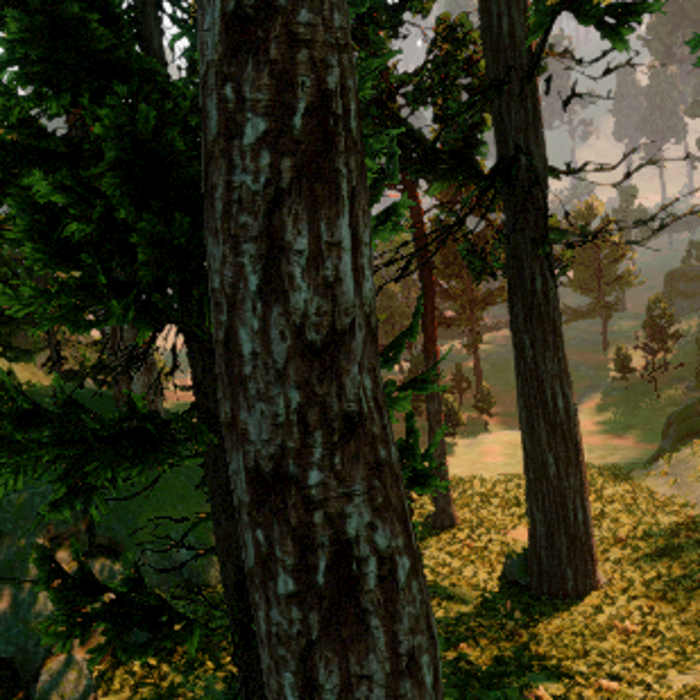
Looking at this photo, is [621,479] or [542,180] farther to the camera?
[621,479]

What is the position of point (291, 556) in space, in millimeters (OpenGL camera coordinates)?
(-280, -997, -3558)

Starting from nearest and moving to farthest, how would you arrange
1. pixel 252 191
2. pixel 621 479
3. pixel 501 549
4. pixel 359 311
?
pixel 252 191
pixel 359 311
pixel 501 549
pixel 621 479

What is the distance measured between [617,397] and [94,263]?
53.5m

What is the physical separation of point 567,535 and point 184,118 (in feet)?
58.5

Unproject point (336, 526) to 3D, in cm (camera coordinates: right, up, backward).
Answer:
(-6, -85, -352)

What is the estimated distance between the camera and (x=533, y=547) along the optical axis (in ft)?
69.6

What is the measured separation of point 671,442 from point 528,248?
20106 mm

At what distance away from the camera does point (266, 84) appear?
10.4 ft

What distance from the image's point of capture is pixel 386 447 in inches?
145

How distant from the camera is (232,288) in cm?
345

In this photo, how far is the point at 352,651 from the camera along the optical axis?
3.55m

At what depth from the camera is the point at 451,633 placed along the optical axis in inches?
711

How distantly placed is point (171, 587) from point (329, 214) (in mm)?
20561

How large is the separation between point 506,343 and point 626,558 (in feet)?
165

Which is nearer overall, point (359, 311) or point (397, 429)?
point (359, 311)

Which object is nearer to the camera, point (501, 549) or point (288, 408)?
point (288, 408)

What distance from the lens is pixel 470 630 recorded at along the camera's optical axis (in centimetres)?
1856

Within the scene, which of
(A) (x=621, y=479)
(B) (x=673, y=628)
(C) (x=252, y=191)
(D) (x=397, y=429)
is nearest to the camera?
(C) (x=252, y=191)

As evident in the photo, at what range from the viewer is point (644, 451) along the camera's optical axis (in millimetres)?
42583

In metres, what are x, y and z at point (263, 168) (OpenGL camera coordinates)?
(-0.38, 0.82, -3.25)

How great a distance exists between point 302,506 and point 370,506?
0.33 m

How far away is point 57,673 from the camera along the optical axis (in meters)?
13.2
